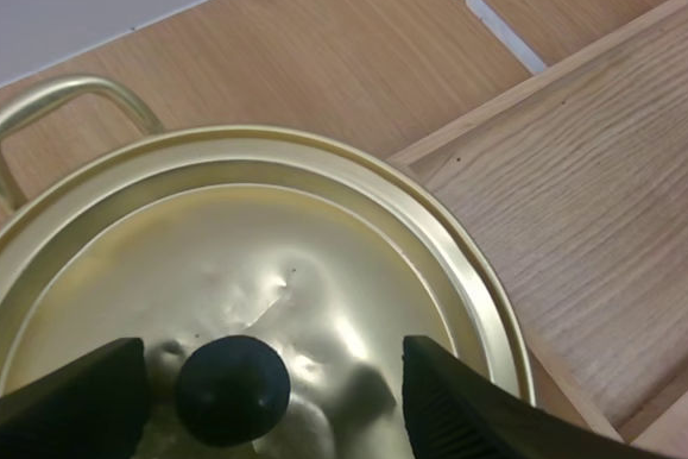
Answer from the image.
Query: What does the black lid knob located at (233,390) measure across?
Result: I'd say 0.030 meters.
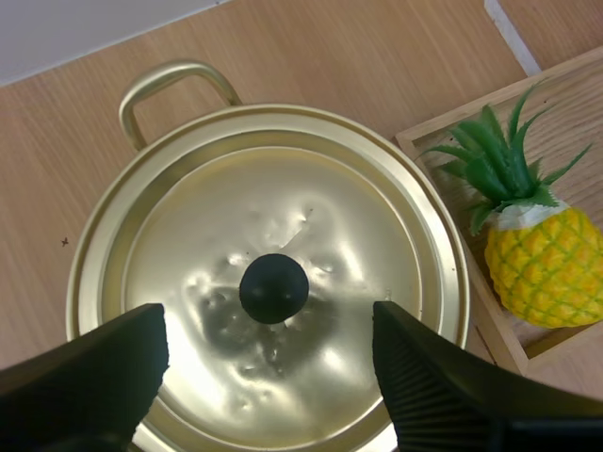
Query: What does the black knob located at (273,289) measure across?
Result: I'd say 0.028 meters.
